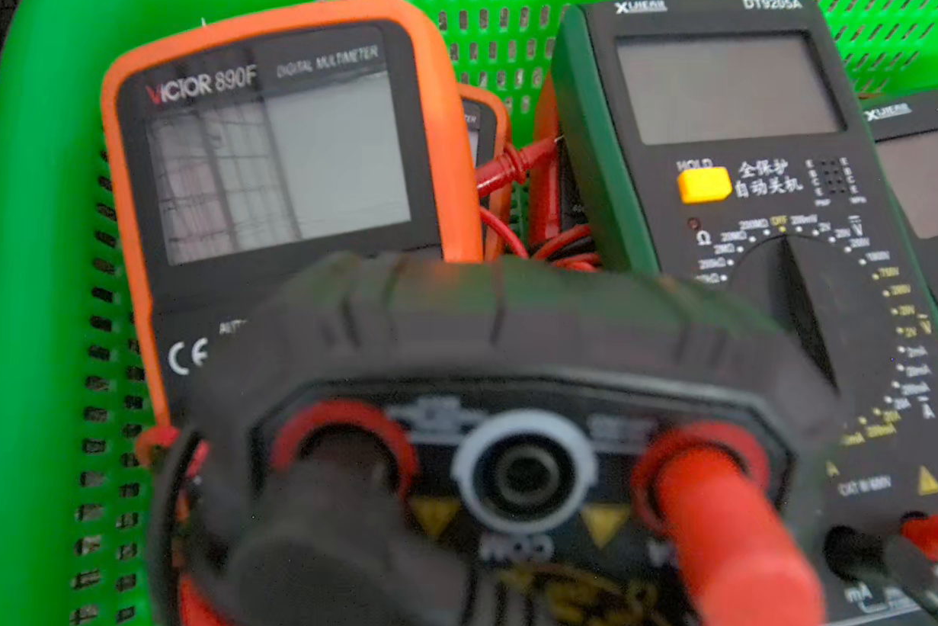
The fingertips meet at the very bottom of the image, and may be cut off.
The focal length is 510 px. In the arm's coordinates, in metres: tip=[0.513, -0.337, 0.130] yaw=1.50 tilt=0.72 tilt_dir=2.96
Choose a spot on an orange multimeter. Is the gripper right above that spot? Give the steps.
Orange multimeter: at (284, 146)
Spot straight below the gripper: (488, 613)
Error right in the picture ≈ -0.047 m
Error up in the picture ≈ 0.092 m
Picture right, in the arm's axes = (cos(yaw), sin(yaw)) = (cos(1.50), sin(1.50)) = (0.071, 0.997)
Picture up, in the arm's axes = (-sin(yaw), cos(yaw)) = (-0.997, 0.071)
Move = error right * picture right + error up * picture up = -0.047 * (0.071, 0.997) + 0.092 * (-0.997, 0.071) = (-0.095, -0.040) m
Goal = tip + move = (0.513, -0.337) + (-0.095, -0.040) = (0.418, -0.377) m
Distance to move = sqrt((-0.095)^2 + (-0.040)^2) = 0.103 m
Lined up (within 0.02 m)? 0.103 >= 0.02, so no
